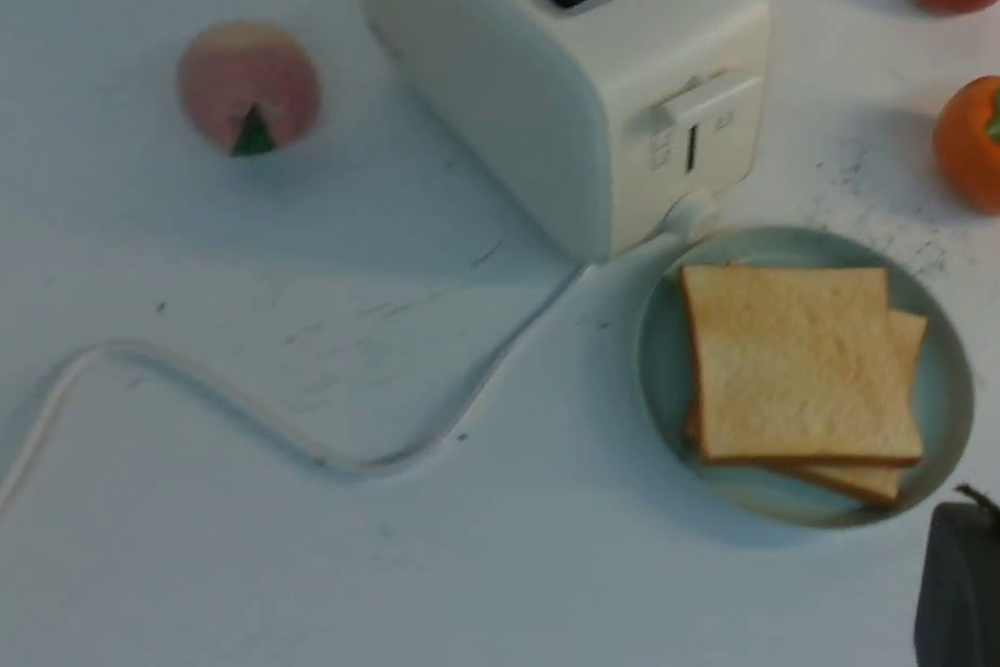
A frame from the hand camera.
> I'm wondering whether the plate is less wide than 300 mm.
yes
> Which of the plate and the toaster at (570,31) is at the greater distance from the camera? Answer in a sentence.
When the plate and the toaster at (570,31) are compared by camera distance, the farther is the plate.
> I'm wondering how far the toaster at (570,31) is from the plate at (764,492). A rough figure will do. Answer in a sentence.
The actual distance between the plate at (764,492) and the toaster at (570,31) is close to 237 mm.
